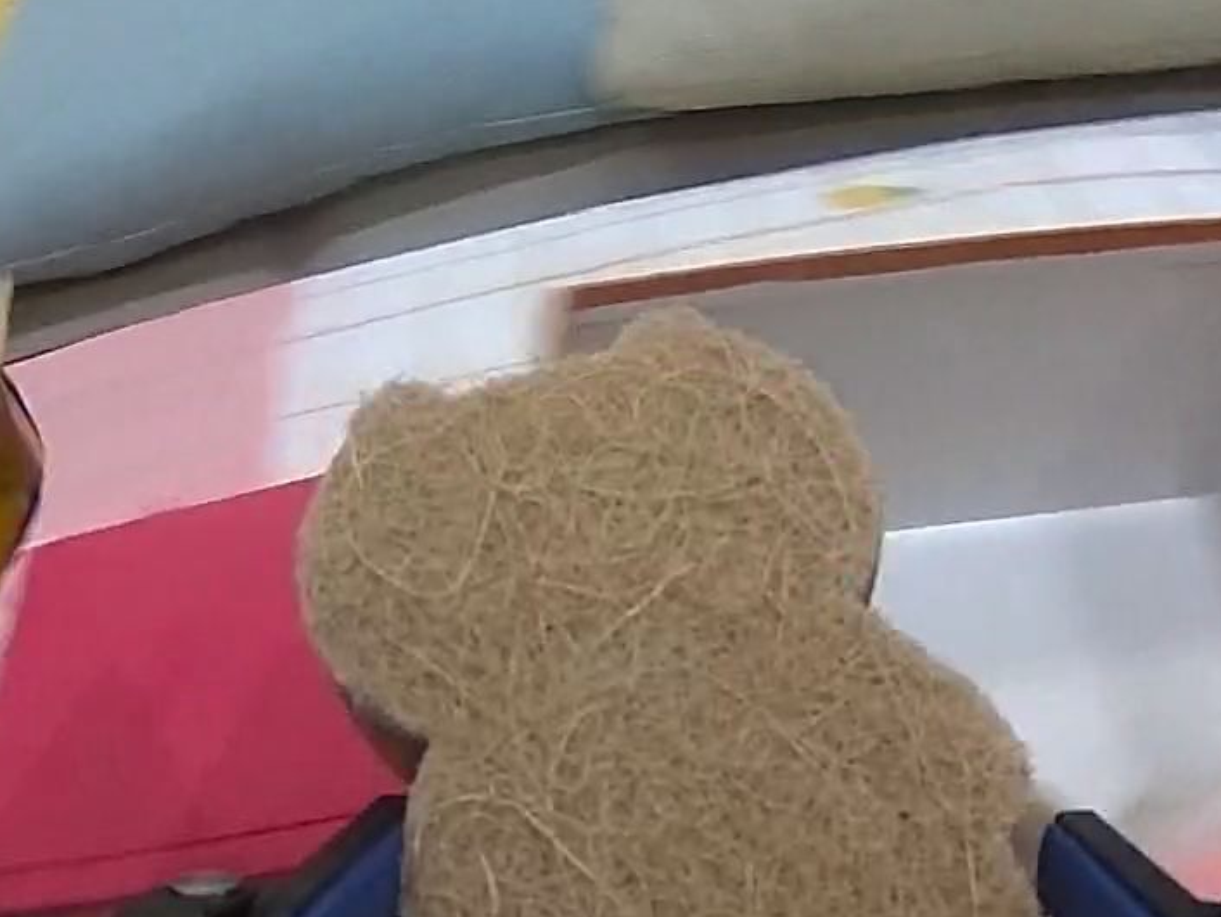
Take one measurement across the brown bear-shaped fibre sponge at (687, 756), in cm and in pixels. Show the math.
Physical span ≈ 5.9 cm
Edge pixels: (408, 839), (964, 676)
Span in pixels = √((964 - 408)² + (839 - 676)²) = 579 px
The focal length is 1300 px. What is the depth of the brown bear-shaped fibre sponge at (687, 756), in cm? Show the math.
Depth = focal length × physical span / span in pixels = 1300 × 5.9 / 579 = 13.2 cm
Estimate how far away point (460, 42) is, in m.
0.622
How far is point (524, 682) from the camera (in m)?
0.133
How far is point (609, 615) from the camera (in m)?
0.137
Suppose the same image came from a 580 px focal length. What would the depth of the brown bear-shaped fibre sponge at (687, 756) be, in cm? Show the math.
Depth = focal length × physical span / span in pixels = 580 × 5.9 / 579 = 5.9 cm
